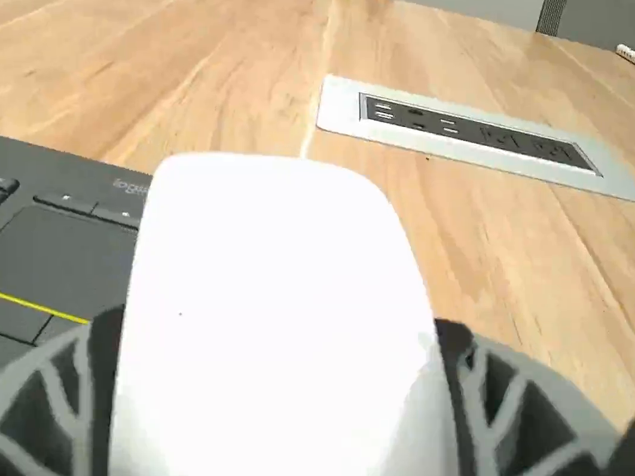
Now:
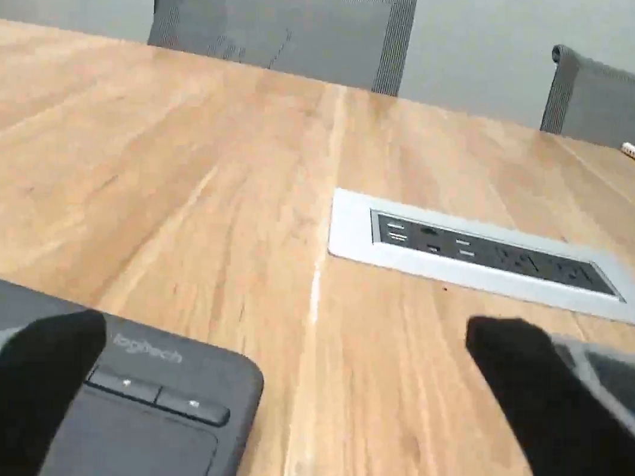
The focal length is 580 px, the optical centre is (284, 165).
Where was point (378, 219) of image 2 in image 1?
[367, 100]
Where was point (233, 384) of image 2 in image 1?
hidden
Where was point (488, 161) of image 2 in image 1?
[480, 57]
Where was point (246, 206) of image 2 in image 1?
[239, 88]
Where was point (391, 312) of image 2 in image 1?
[375, 176]
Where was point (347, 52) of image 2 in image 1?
out of view
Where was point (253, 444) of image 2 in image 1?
hidden
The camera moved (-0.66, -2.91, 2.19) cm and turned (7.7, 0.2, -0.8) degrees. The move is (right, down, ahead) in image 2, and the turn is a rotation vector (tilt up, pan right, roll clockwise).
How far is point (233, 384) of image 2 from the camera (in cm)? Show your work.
Same point in image 1: hidden, so can't triangulate
Depth by eye ≈ 21.5 cm
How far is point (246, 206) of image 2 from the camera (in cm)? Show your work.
Same point in image 1: (239, 88)
Lens distortion: small
Corrected for the turn = (239, 88) rotated by (-7.7, -0.2, 0.8) degrees = (238, 166)
Parallax in y = 166 - 206 = -40 px
Pixels from centre = 166 - 165 = 1 px
Depth = (focal length * move down - pixels from centre * move ahead) / parallax = (580 * (-2.91) - 1 * 2.19) / (-40) = (-1687.8 - 2.19) / (-40) = -1689.99 / (-40) = 42.2 cm
